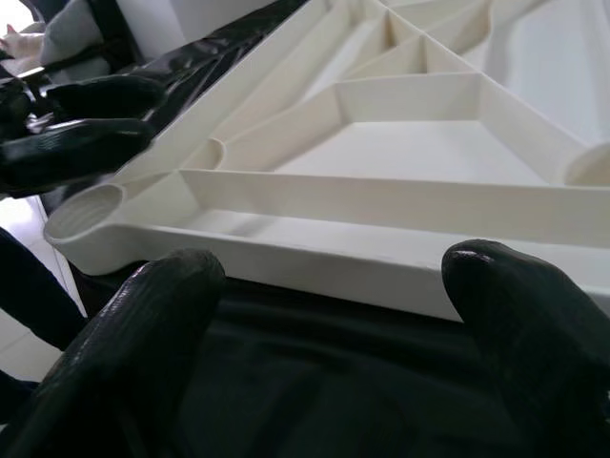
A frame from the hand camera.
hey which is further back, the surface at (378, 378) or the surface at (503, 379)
The surface at (378, 378)
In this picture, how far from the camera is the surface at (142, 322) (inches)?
2.5 in
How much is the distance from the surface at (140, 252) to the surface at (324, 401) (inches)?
5.0 in
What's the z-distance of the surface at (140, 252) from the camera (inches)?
8.1 in
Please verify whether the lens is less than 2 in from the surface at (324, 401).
No
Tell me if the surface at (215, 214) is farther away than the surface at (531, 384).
Yes
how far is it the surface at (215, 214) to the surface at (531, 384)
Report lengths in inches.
7.5 in
